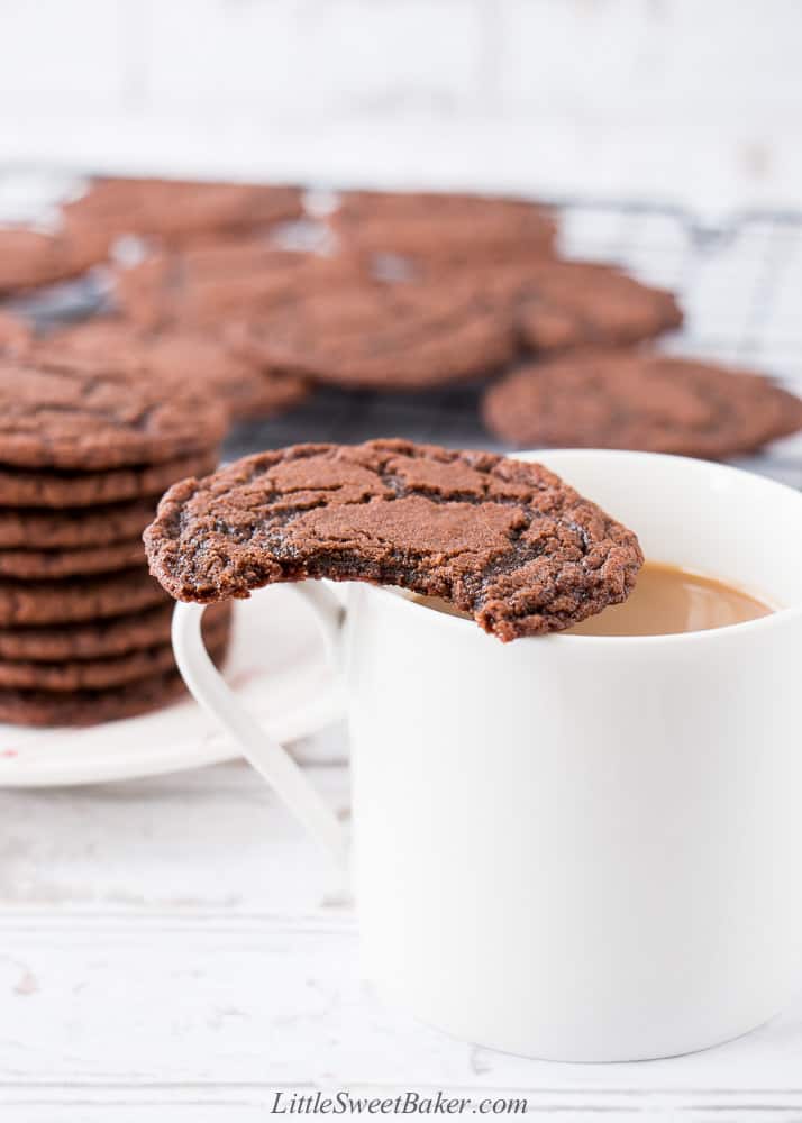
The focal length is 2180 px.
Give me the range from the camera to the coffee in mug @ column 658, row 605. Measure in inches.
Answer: about 14.8 in
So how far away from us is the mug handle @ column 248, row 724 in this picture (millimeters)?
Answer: about 377 mm
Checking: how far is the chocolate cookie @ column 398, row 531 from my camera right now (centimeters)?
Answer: about 35.4 cm
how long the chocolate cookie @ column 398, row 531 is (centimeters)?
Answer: about 7.9 cm
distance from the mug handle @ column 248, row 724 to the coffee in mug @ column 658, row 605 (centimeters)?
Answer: about 7.4 cm
